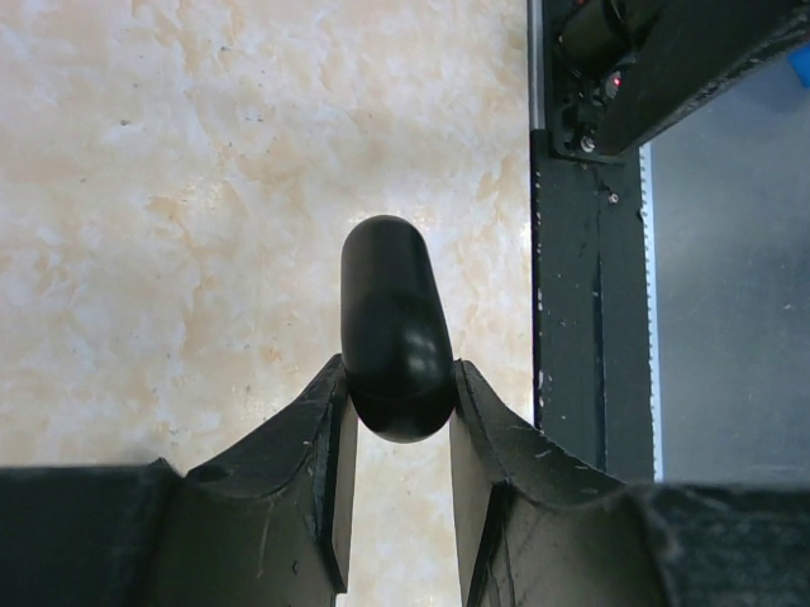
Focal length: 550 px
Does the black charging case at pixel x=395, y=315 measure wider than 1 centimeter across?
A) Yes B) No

A

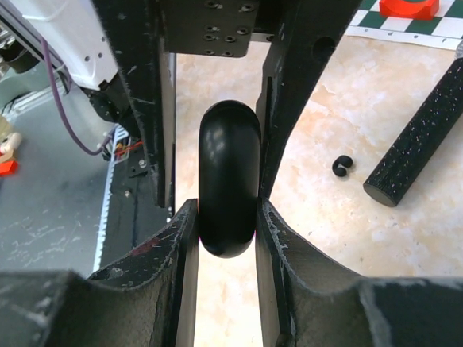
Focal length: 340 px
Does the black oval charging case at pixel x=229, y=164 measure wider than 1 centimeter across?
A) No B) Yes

B

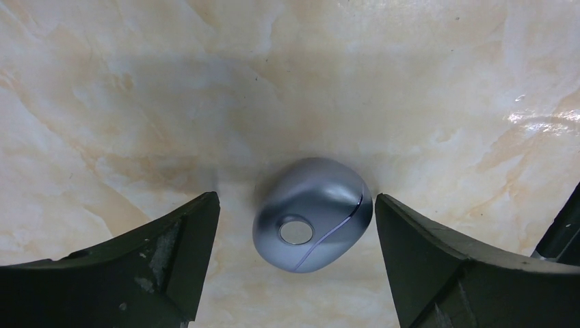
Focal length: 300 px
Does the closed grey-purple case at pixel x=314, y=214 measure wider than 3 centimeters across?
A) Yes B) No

A

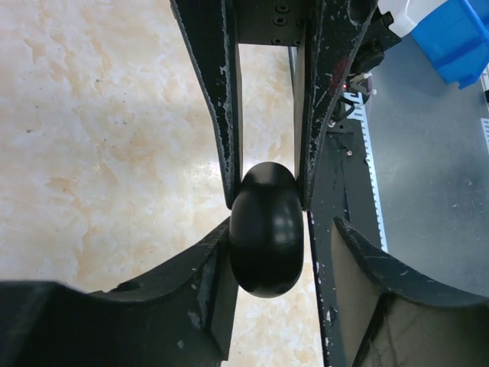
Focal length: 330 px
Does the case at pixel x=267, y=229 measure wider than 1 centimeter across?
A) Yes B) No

A

